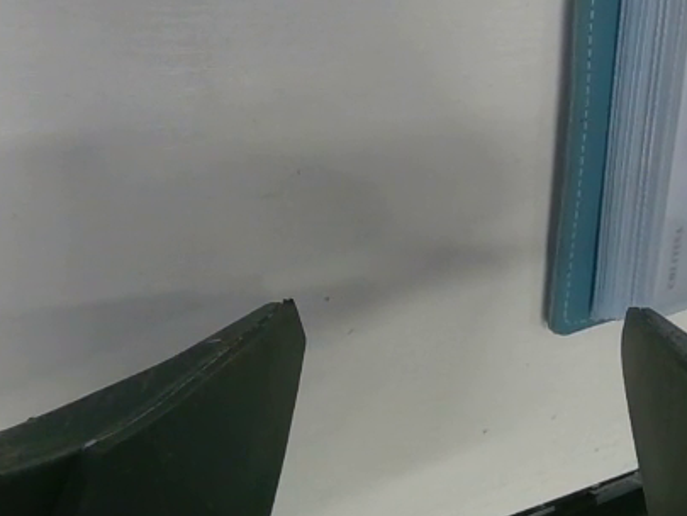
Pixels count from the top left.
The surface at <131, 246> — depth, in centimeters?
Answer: 15.8
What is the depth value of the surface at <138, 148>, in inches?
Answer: 5.9
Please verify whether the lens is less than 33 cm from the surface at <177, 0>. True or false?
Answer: true
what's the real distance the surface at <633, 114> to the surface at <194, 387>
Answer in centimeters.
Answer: 12.2
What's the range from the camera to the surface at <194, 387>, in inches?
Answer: 4.1
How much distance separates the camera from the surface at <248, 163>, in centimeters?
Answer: 15.8
